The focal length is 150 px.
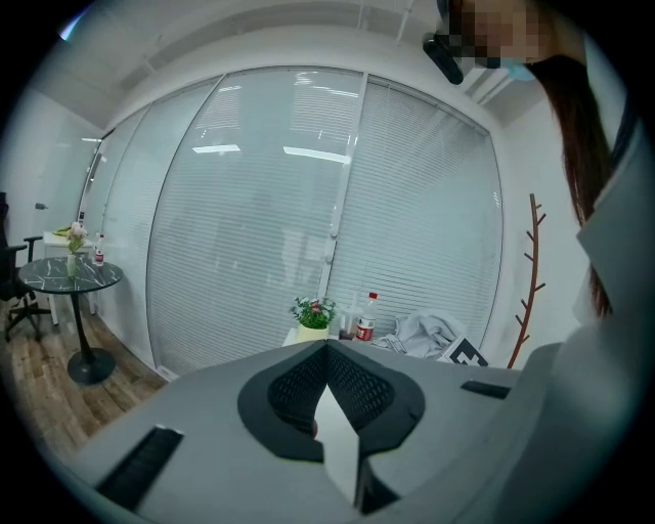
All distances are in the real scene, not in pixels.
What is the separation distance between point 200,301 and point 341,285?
2.356 ft

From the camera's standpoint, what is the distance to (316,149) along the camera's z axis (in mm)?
643

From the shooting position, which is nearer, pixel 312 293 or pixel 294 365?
pixel 294 365

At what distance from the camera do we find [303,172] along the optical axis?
0.64 m

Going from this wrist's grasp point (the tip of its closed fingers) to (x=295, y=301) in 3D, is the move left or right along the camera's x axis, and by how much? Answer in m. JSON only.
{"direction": "left", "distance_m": 0.122}

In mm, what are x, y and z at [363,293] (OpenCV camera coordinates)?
(166, 141, 667)

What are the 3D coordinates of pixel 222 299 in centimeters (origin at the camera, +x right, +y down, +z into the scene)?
(-49.8, 18.1, 65.0)

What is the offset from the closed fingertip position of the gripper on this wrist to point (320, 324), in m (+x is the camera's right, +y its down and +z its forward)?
(-0.028, 0.174, 0.420)

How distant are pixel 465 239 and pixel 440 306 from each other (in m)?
0.39

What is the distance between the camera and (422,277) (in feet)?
2.20

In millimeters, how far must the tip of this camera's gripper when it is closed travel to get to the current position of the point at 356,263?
570

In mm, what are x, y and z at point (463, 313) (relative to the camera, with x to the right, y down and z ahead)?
(772, 294, 679)

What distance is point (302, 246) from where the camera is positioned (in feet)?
2.14

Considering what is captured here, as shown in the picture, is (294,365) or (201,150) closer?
(294,365)

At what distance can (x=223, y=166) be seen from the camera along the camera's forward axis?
2.089ft

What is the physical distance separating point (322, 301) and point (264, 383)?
0.58 m

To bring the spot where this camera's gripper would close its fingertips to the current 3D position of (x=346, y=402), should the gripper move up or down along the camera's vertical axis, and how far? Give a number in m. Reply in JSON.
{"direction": "down", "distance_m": 0.034}

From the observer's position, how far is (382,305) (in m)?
0.67

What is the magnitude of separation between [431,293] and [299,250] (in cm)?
66.9

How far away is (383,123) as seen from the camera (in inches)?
25.84

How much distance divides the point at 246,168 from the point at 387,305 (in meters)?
0.94

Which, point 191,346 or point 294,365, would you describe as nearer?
point 294,365

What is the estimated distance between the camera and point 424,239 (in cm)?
66.8

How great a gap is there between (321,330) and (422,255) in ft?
1.86

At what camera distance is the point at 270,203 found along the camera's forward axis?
64.6 cm
